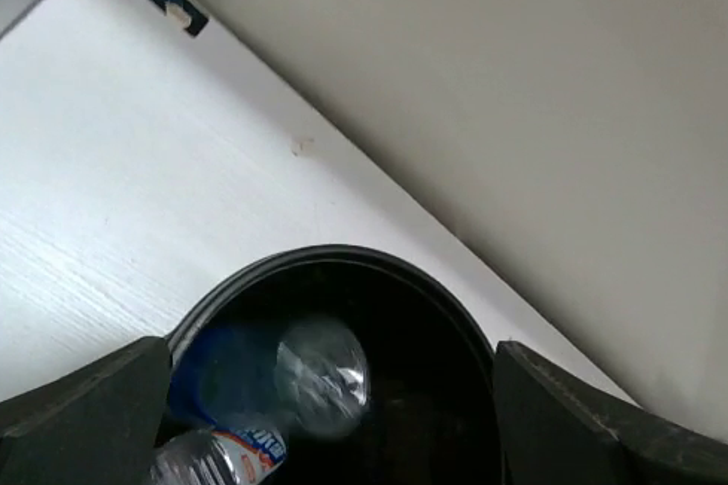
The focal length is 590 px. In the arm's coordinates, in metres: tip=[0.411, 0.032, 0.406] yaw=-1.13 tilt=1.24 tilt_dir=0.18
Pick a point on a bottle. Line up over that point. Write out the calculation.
Bottle: pixel (206, 473)
Where the gripper would land: (41, 411)
Error right in the picture ≈ 0.091 m
Error up in the picture ≈ -0.043 m
Picture right, in the arm's axes = (cos(yaw), sin(yaw)) = (cos(-1.13), sin(-1.13)) = (0.427, -0.904)
Picture up, in the arm's axes = (-sin(yaw), cos(yaw)) = (0.904, 0.427)
Move = error right × picture right + error up × picture up = 0.091 × (0.427, -0.904) + (-0.043) × (0.904, 0.427) = (0.000, -0.101) m
New position = tip + move = (0.411, 0.032) + (0.000, -0.101) = (0.411, -0.069) m
Distance to move = √(0.000² + (-0.101)²) = 0.101 m
Lined up already (within 0.02 m)? 0.101 ≥ 0.02, so no
